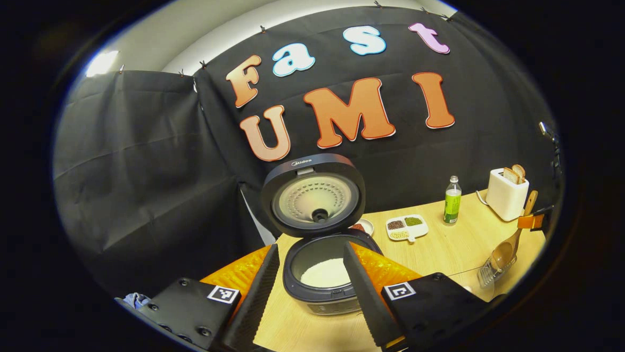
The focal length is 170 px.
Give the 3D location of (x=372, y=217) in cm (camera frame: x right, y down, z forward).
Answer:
(29.1, 22.6, 76.7)

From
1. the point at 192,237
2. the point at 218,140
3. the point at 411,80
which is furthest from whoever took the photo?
the point at 218,140

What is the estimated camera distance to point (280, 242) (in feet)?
2.513

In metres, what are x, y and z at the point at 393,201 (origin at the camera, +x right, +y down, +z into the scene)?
(0.403, 0.143, 0.774)

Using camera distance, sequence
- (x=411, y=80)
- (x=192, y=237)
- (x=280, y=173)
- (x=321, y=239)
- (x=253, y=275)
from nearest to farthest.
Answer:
1. (x=253, y=275)
2. (x=280, y=173)
3. (x=321, y=239)
4. (x=411, y=80)
5. (x=192, y=237)

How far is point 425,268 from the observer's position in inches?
13.84

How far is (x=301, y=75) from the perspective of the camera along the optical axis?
69.9cm

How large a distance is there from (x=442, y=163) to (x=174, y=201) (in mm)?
1291

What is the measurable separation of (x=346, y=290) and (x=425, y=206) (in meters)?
0.652

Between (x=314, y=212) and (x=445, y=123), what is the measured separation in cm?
70.4

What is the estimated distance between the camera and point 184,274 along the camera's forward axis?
1.787 ft

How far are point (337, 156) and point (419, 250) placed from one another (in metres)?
0.467

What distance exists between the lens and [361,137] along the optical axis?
717 millimetres

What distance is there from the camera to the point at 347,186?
1.180 feet

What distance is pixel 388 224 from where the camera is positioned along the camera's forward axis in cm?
63.7

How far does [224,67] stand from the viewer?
81.7 centimetres

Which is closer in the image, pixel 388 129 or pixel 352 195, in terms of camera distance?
pixel 352 195

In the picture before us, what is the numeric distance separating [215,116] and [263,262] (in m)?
1.185

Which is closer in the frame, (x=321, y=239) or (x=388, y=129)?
(x=321, y=239)

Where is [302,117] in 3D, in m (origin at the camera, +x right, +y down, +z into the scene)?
(-0.049, -0.323, 0.780)

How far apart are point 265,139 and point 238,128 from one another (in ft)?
0.838

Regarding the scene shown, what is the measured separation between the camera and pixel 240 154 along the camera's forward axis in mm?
1055

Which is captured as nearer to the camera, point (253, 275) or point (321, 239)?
point (253, 275)
